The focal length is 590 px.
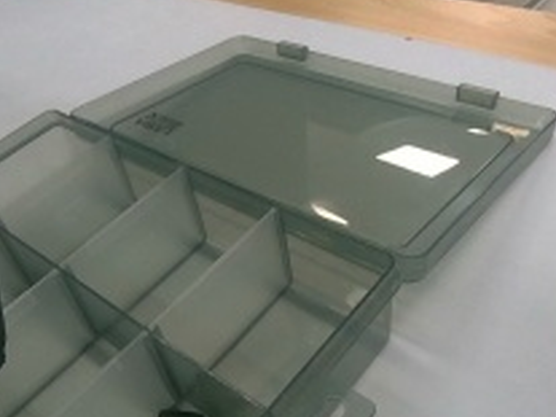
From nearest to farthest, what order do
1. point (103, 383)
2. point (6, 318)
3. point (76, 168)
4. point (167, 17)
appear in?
point (103, 383)
point (6, 318)
point (76, 168)
point (167, 17)

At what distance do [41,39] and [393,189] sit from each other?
32.6cm

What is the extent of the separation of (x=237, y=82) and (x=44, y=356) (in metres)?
0.20

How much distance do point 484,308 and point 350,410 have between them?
8.4cm

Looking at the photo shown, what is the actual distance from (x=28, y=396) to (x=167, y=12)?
0.33 m

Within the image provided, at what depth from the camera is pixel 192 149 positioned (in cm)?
29.5

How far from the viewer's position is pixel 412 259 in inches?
7.69

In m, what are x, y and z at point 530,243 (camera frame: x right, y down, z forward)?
(0.100, 0.014, 0.236)

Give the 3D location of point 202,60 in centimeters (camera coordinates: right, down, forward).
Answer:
(-4.7, -9.1, 36.4)

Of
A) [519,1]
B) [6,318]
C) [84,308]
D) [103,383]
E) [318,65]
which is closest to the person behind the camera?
[103,383]

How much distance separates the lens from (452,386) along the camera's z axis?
195 mm

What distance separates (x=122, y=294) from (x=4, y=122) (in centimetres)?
20.0

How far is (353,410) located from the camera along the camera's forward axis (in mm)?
156

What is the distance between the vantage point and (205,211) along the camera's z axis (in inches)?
9.53

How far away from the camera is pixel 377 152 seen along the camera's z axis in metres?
0.29

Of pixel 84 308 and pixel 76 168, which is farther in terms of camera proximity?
pixel 76 168

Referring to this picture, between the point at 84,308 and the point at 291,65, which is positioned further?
the point at 291,65

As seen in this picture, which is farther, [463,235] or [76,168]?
[76,168]

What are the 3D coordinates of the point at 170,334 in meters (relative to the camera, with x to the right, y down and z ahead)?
(-0.034, 0.040, 0.183)

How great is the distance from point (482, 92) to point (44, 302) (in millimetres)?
228

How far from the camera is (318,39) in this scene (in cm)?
38.8

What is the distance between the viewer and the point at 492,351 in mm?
203

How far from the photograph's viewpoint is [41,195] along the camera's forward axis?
24.0 centimetres
